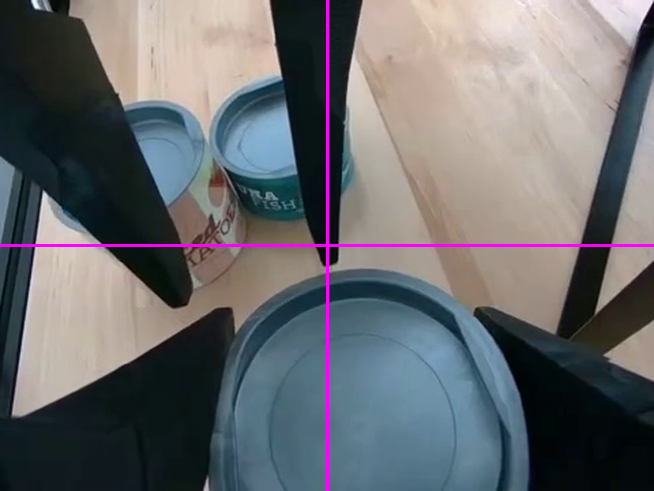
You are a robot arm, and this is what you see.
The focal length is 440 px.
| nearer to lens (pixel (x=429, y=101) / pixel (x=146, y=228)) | pixel (x=146, y=228) |
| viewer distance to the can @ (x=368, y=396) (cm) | 8.7 |
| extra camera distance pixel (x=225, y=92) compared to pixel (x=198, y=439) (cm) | 18.7 |
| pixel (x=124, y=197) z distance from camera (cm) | 9.3 |
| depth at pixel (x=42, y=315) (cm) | 20.5 |
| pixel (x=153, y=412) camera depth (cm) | 6.2 |
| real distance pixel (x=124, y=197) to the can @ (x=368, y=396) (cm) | 6.5 |
